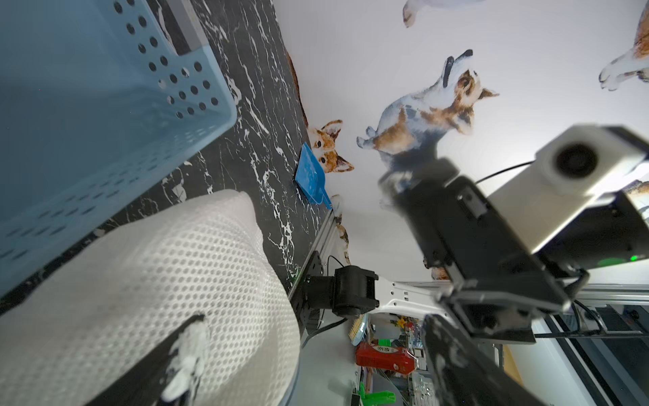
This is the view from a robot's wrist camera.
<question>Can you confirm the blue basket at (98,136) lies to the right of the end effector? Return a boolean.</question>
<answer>false</answer>
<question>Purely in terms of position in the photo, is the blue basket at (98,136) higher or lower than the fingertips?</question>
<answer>higher</answer>
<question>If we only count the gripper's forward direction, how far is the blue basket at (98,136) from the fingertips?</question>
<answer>around 0.128 metres</answer>
